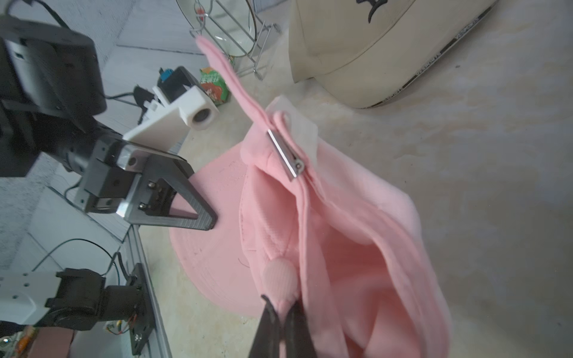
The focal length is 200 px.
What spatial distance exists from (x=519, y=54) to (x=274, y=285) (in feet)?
0.830

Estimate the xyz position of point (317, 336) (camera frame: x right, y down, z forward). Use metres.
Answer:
(0.014, 0.054, 0.080)

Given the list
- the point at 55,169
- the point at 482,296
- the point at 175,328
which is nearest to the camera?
the point at 482,296

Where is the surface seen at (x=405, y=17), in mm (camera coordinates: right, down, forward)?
(126, -166, 206)

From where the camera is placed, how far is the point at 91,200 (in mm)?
167

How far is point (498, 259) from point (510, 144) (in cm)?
8.0

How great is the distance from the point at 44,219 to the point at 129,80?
400mm

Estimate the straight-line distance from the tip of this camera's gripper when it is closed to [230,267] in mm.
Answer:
104

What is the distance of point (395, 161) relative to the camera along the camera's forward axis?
198mm

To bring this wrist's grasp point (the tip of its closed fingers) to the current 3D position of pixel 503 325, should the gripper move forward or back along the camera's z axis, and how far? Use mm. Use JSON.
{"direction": "forward", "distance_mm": 30}

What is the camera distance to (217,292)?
0.190 meters

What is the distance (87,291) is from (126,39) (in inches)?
21.48

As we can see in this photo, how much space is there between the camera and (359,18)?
0.712 feet

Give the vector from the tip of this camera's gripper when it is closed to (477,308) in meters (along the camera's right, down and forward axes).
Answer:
(0.131, 0.023, 0.039)

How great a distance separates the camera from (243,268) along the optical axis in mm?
182

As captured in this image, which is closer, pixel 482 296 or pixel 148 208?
pixel 482 296

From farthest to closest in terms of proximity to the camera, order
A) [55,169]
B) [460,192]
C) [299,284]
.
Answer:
[55,169] → [460,192] → [299,284]

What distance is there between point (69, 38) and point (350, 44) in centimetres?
26.6

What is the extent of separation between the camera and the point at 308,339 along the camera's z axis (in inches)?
2.57

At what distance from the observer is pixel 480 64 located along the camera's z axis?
7.00 inches

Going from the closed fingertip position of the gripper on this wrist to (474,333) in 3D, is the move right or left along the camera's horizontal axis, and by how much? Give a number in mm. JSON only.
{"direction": "right", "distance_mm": 126}

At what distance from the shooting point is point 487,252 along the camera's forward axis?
0.458ft

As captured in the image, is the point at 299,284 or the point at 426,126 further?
the point at 426,126

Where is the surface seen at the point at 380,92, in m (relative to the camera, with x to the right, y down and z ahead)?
(0.108, -0.101, 0.221)

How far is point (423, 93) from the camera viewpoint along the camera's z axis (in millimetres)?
202

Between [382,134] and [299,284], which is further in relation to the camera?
[382,134]

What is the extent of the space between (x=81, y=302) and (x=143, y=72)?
20.49 inches
